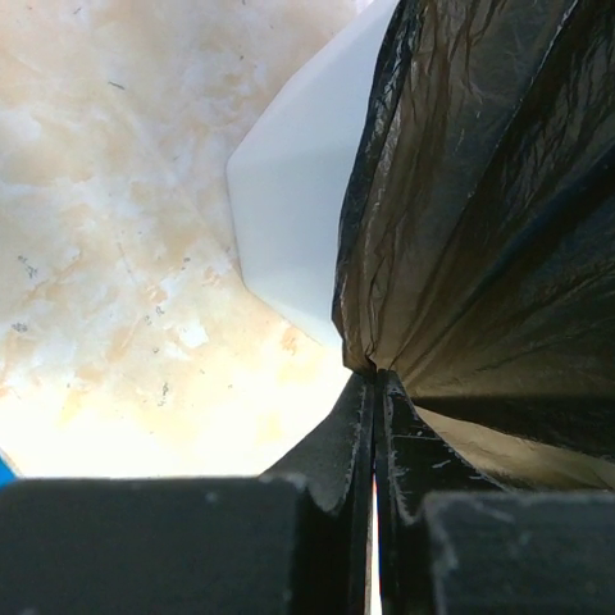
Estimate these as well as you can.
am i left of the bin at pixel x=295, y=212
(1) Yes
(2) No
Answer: (2)
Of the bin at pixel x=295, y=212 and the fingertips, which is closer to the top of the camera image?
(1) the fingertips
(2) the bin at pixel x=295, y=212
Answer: (2)
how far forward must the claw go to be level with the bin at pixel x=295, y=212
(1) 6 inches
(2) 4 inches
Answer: (2)
